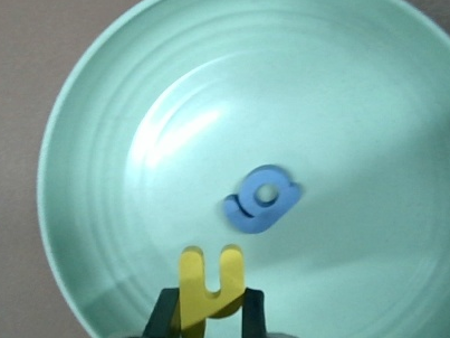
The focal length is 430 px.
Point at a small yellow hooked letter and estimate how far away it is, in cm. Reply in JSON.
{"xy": [201, 304], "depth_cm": 14.7}
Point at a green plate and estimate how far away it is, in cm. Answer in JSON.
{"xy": [297, 68], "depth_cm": 18.9}
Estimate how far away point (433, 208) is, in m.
0.19
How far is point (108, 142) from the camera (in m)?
0.20
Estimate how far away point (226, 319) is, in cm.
21.7
